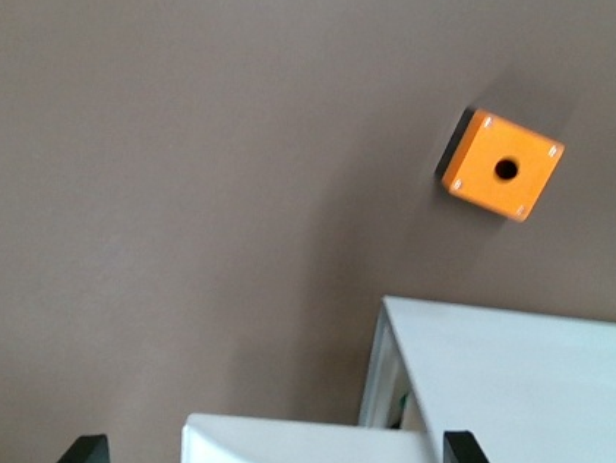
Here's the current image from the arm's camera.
Q: Which object, the spot at column 344, row 286 or the spot at column 530, row 454, has more distance to the camera?
A: The spot at column 344, row 286.
Q: What's the straight distance from the spot at column 357, row 160 over to the spot at column 490, row 13?
A: 176 mm.
Q: which is nearer, the spot at column 331, row 167 or the spot at column 474, row 390
A: The spot at column 474, row 390.
Q: How do the spot at column 154, row 337 and the spot at column 490, row 13 compare, which is closer to the camera?
A: The spot at column 490, row 13.
Q: In this image, is the spot at column 357, row 160 over 1000 mm away from the camera?
A: No.
